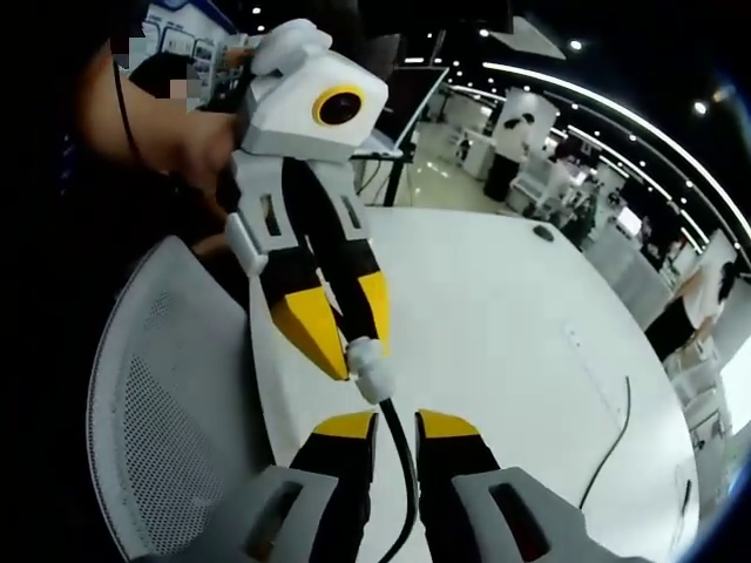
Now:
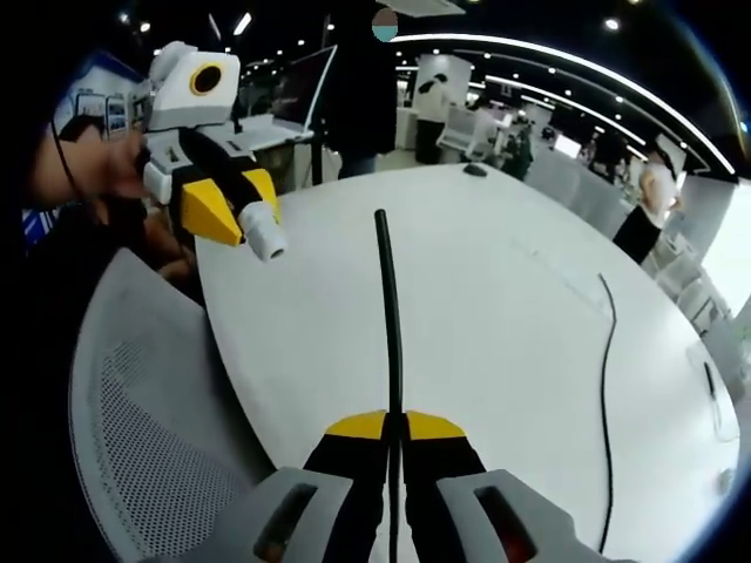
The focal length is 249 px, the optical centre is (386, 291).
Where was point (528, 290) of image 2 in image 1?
[559, 382]
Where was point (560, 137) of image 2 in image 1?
[625, 209]
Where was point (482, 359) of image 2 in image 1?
[499, 444]
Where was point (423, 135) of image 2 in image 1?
[496, 170]
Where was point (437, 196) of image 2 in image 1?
[503, 254]
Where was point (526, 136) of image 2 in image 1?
[594, 201]
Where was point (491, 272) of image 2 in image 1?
[532, 356]
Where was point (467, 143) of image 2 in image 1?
[539, 193]
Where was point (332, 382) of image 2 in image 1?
hidden
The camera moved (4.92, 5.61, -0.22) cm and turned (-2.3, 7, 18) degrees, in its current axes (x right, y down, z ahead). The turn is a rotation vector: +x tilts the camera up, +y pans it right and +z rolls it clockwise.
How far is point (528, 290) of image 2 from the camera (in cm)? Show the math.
Same point in image 1: (559, 382)
Lens distortion: too large to triangulate
Depth ≈ 39.7 cm
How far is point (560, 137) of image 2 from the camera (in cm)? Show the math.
Same point in image 1: (625, 209)
Lens distortion: too large to triangulate
Depth ≈ 223.3 cm
